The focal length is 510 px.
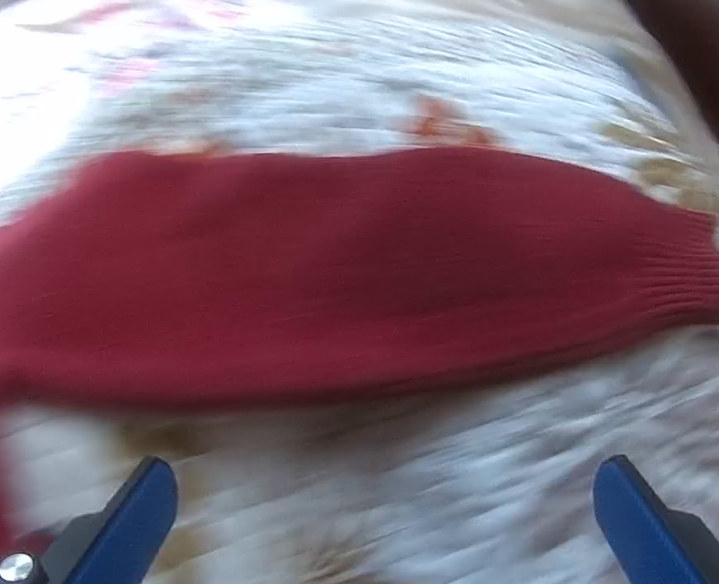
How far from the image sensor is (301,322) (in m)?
0.247

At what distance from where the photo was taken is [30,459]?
0.196 m

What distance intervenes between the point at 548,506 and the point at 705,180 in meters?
0.245

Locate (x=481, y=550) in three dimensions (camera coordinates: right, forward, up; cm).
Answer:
(5.6, 20.8, -12.0)

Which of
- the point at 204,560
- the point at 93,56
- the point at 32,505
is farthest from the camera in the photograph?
the point at 93,56

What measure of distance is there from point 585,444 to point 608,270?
0.088 m

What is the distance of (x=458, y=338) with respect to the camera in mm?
235

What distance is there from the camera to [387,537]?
0.227 meters

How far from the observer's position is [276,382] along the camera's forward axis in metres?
0.232

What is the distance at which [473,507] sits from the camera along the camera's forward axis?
0.216m

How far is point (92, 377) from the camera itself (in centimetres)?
21.2

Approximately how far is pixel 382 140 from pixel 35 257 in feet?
0.665

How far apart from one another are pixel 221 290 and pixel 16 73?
2.685ft

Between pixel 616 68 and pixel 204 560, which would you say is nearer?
pixel 204 560

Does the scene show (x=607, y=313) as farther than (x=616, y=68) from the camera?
No

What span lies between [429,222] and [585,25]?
49.2 cm

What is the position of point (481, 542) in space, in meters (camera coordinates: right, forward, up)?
(0.056, 0.210, -0.116)

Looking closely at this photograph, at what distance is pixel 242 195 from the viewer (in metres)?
0.275

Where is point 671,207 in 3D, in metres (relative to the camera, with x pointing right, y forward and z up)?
(0.177, 0.248, 0.051)

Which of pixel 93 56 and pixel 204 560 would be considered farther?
pixel 93 56

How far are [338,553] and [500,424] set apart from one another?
104 mm

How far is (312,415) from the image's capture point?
0.257 metres

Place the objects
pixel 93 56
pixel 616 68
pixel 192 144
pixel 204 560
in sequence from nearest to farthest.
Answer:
pixel 204 560
pixel 192 144
pixel 616 68
pixel 93 56
